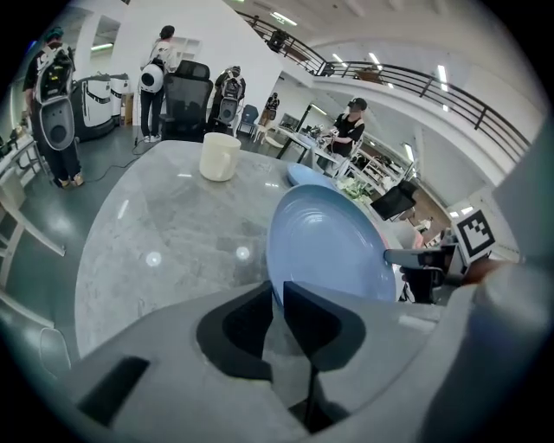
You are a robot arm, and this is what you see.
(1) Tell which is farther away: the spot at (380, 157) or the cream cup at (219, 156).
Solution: The spot at (380, 157)
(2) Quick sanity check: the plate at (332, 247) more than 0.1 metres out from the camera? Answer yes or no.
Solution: Yes
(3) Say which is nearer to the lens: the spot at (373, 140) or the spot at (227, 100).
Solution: The spot at (227, 100)
